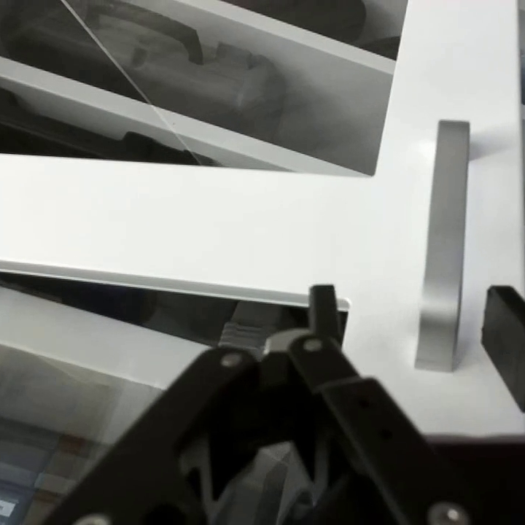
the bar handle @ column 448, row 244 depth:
18.0 cm.
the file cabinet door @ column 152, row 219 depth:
22.9 cm.
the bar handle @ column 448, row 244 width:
1.2 cm.
